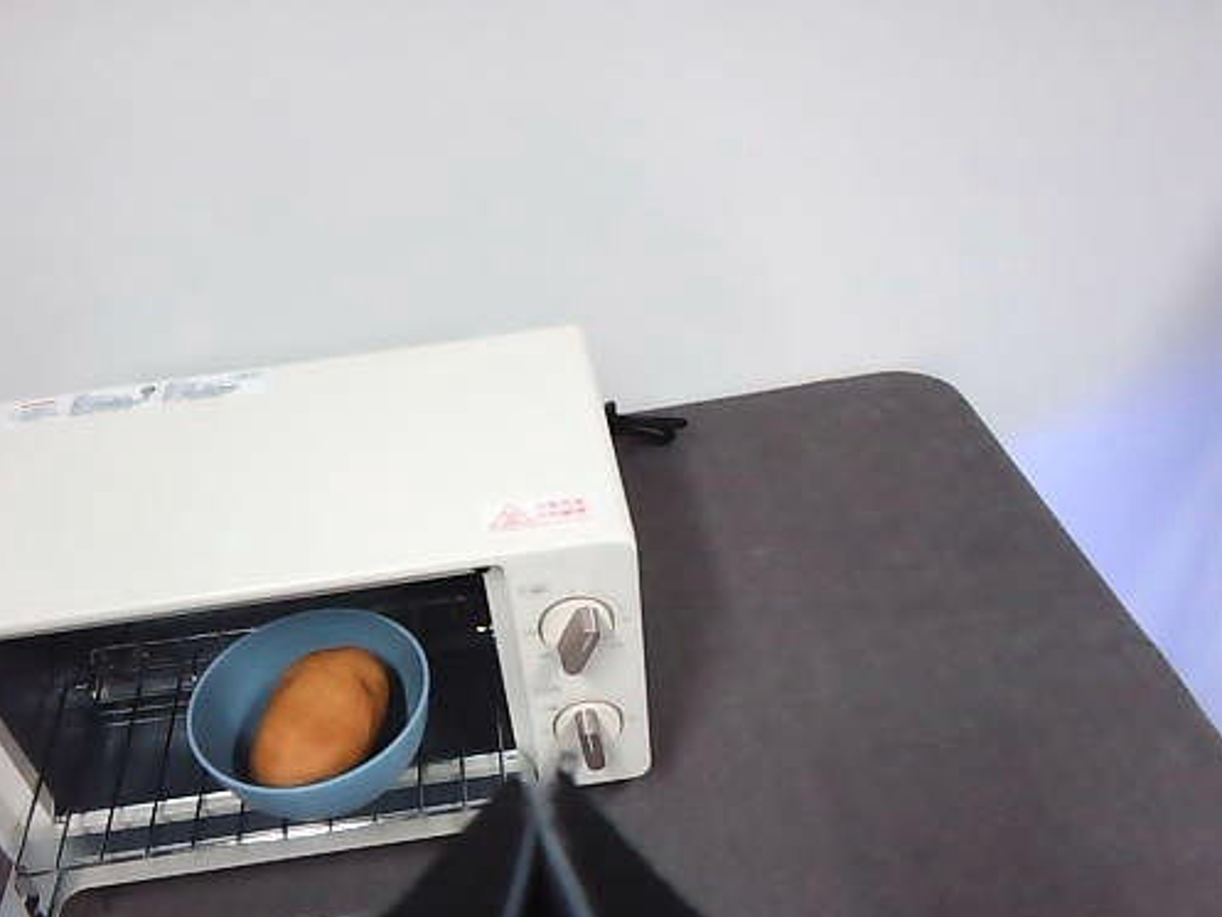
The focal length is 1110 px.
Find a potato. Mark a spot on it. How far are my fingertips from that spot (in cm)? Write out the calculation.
Where the fingertips would meet: pixel (544, 800), depth ≈ 13.4 cm
Potato: pixel (323, 714), depth ≈ 54.7 cm
Ahead = object depth - fingertip depth = 54.7 - 13.4 = 41.3 cm
Right of the fingertips ≈ -11.0 cm
Down from the fingertips ≈ 3.7 cm
Distance = √(ahead² + right² + down²) = √(41.3² + (-11.0)² + 3.7²) = 42.9 cm
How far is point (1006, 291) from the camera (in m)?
0.924
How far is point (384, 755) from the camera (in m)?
0.533
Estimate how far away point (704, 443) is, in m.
0.911
